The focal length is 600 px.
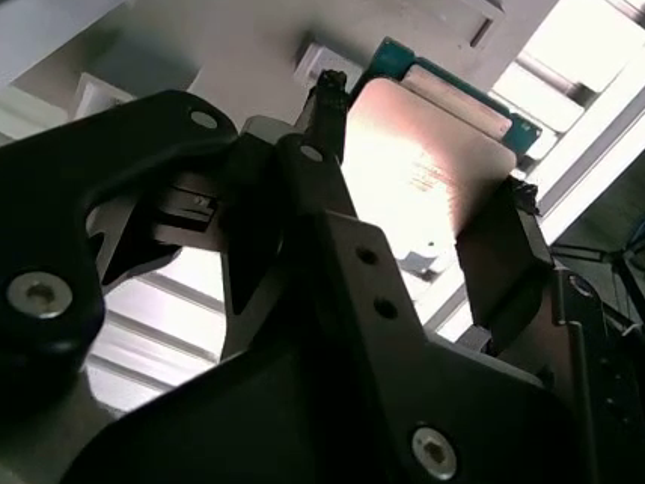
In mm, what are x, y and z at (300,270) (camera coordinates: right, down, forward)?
(-3, 4, 88)

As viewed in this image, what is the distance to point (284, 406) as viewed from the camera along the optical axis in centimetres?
7.1

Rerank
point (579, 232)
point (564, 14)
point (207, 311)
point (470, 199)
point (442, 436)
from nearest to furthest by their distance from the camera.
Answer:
point (442, 436) → point (470, 199) → point (564, 14) → point (207, 311) → point (579, 232)

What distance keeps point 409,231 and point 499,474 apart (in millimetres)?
90

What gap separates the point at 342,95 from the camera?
136 millimetres

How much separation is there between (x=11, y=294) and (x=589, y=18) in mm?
235

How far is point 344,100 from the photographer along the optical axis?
13.5 centimetres

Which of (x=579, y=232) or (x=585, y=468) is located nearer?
(x=585, y=468)

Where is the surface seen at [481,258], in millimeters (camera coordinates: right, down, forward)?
(39, 4, 145)

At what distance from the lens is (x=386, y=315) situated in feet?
0.27

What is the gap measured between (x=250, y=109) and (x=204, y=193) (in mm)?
157

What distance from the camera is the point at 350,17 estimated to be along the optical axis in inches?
9.03

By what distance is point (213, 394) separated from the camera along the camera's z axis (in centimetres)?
6.9

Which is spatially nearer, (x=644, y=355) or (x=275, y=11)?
(x=644, y=355)

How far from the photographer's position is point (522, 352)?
10.9 centimetres

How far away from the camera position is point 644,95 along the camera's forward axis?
0.25 m

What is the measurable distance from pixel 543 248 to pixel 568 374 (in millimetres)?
45

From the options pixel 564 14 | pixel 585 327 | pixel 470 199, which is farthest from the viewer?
pixel 564 14

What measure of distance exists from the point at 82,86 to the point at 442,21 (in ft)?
0.43

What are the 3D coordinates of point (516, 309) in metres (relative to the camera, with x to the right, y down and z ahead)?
(0.040, 0.014, 0.123)

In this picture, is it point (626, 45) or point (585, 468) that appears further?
point (626, 45)

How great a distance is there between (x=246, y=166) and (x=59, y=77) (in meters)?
0.19

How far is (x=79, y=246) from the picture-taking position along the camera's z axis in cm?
7.5
